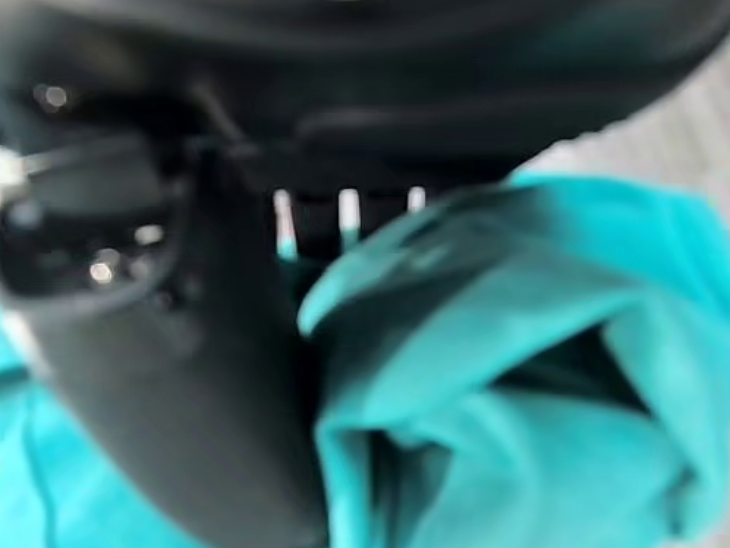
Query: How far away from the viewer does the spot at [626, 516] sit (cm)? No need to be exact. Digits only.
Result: 8
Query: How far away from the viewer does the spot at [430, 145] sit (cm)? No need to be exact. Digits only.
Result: 7
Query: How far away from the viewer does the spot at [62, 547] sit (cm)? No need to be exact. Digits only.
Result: 8
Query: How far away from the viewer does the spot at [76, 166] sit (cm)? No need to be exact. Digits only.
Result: 6
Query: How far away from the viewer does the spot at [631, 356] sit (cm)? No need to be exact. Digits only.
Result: 7
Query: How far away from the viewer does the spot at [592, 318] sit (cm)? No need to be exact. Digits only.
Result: 7
